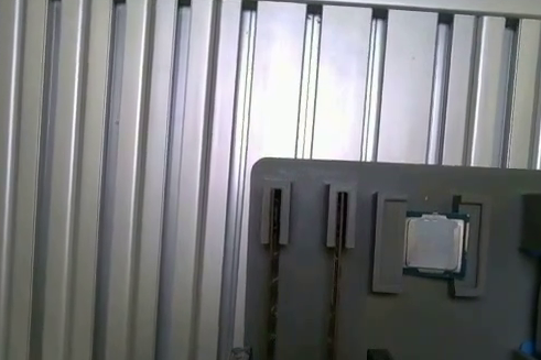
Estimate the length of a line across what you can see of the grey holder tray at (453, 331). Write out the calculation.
Real span ~ 17.0 cm
Edge pixels: (246, 314), (534, 328)
Span in pixels = sqrt((534 - 246)**2 + (328 - 314)**2) = 288 px
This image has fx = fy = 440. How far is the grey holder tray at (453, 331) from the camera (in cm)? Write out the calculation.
Distance from the camera = focal length * real span / span in pixels = 440 * 17.0 / 288 = 26.0 cm
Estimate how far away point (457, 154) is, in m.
0.258
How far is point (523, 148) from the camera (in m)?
0.257
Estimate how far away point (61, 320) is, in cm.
26.8
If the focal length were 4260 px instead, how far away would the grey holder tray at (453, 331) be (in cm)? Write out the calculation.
Distance from the camera = focal length * real span / span in pixels = 4260 * 17.0 / 288 = 251.5 cm
